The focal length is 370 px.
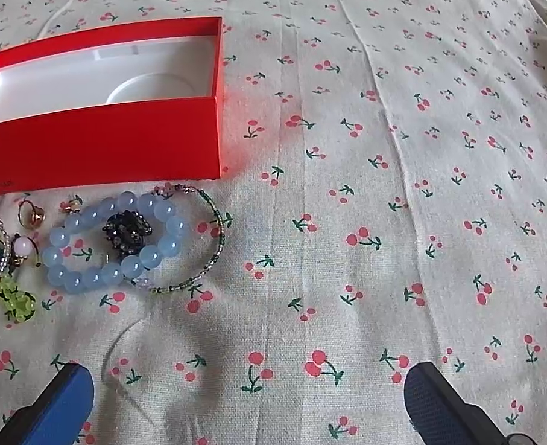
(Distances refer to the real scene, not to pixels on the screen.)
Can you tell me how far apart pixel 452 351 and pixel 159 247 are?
0.528ft

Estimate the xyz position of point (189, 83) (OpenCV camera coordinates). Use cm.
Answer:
(-4.7, -8.0, 19.8)

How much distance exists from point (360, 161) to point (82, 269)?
0.573 feet

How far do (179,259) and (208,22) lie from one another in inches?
6.11

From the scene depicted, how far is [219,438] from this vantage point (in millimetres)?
135

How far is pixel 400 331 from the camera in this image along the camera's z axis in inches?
6.83

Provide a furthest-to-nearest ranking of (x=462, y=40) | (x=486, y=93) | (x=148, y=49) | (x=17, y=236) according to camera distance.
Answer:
1. (x=462, y=40)
2. (x=486, y=93)
3. (x=148, y=49)
4. (x=17, y=236)

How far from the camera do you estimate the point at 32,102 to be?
18.9 cm

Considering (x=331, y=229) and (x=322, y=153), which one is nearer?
(x=331, y=229)

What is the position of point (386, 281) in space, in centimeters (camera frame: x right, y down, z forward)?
(6.1, 3.1, 19.1)

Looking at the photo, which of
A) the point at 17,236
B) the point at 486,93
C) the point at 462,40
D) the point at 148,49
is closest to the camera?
the point at 17,236

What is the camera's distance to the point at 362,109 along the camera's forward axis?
0.257 metres

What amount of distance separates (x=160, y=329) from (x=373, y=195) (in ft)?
0.465

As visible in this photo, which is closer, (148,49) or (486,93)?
(148,49)

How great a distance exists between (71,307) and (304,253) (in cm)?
12.3

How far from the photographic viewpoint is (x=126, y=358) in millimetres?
151

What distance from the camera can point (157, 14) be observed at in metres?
0.292

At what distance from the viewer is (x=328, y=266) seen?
0.627 ft

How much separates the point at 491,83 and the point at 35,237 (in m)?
0.401

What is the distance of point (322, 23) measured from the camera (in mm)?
320

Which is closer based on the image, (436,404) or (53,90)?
(436,404)

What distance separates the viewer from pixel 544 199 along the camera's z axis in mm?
236

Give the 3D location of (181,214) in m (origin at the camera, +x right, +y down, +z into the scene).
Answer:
(-0.050, -0.005, 0.198)
